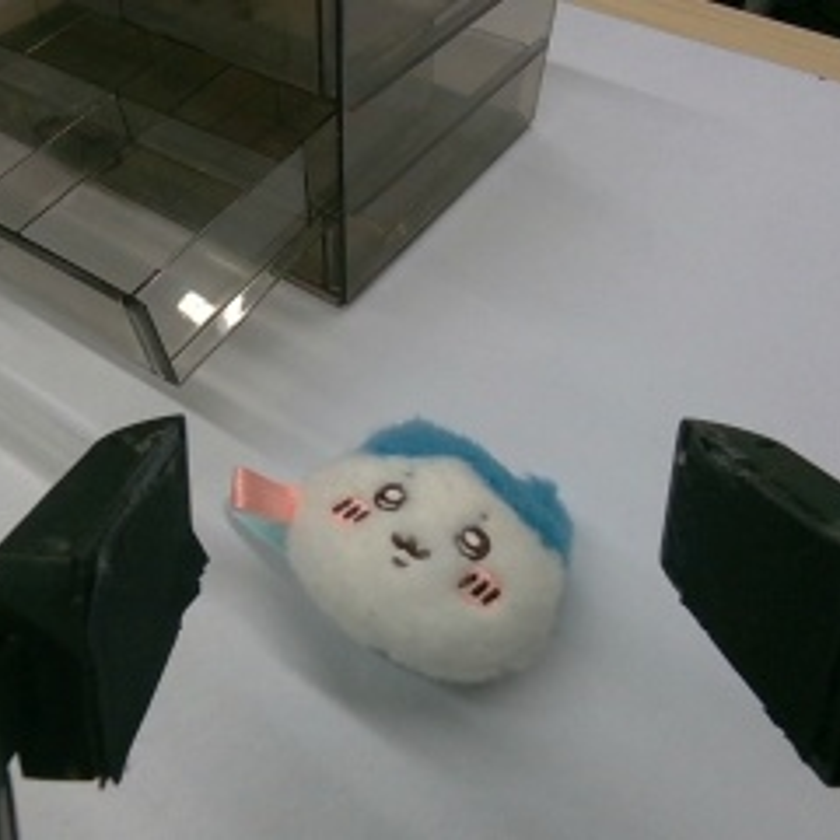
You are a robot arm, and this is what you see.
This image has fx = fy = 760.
Question: Find the true width of the little plush toy at <421, 537>. Tell me briefly.
Answer: Just about 6.5 cm.

Question: Tell me the distance between the camera and the little plush toy at <421, 537>. Tell me briefly.
Answer: It's 16.3 cm away.

